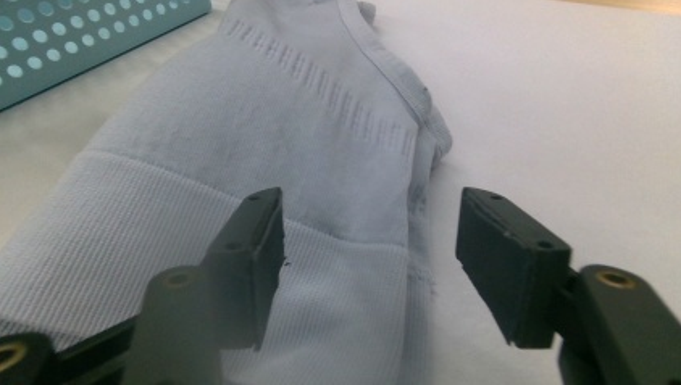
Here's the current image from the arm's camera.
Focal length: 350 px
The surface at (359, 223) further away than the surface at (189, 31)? no
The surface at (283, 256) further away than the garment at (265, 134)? no
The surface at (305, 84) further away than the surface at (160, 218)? yes
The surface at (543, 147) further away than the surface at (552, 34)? no
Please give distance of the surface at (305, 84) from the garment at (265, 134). roughly 1.5 inches
